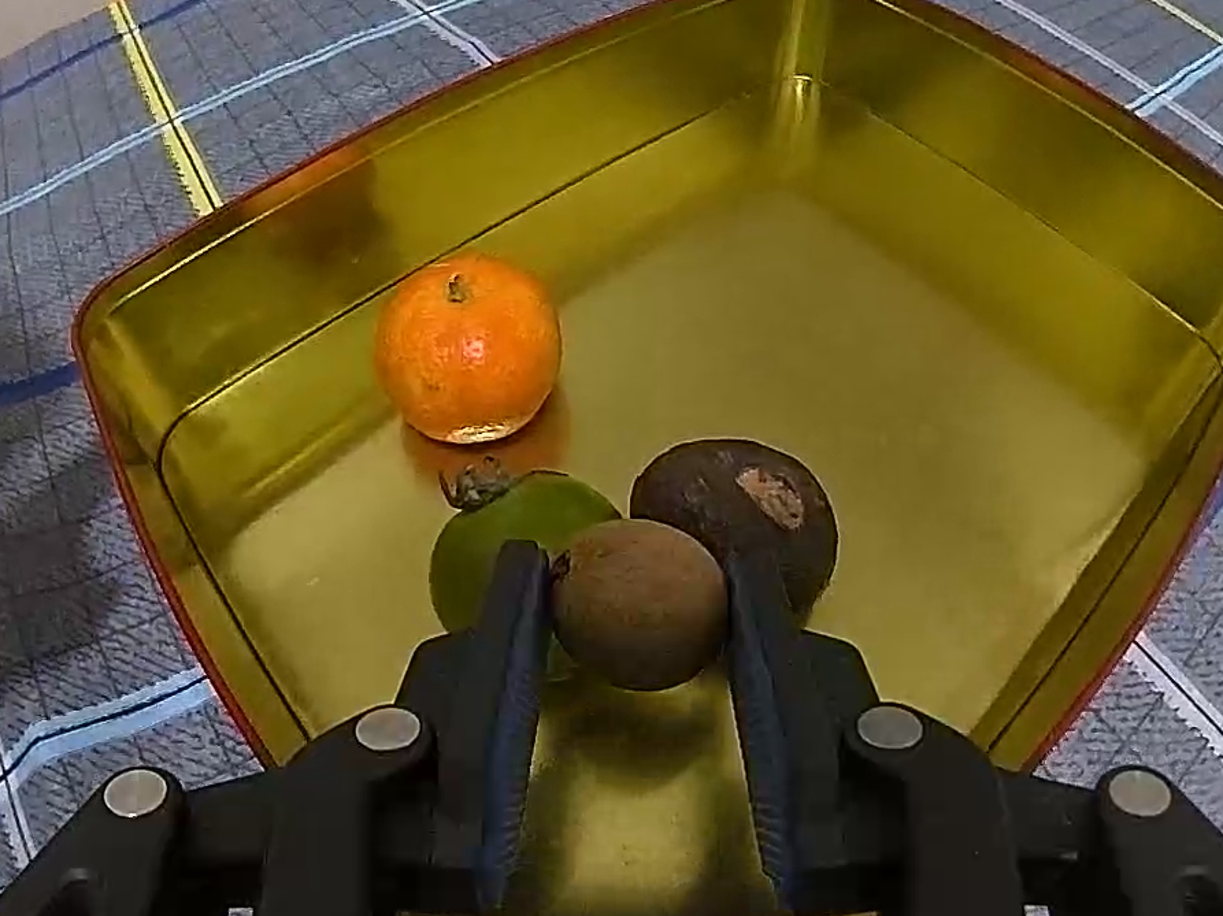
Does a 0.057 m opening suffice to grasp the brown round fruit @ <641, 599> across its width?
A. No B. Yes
B. Yes
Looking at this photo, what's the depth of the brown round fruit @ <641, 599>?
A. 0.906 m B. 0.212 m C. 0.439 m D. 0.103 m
D. 0.103 m
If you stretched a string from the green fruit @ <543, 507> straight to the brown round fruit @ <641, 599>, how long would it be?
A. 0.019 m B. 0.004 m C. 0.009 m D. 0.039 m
D. 0.039 m
